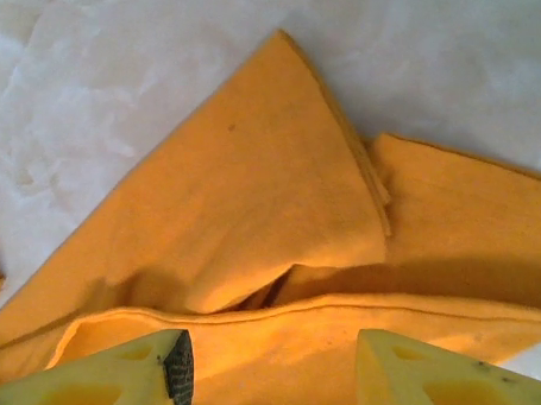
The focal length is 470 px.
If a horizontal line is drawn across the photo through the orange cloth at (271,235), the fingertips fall below it.
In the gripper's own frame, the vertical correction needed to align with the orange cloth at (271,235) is 0.03m down.
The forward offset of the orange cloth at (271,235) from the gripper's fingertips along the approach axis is 0.09m.
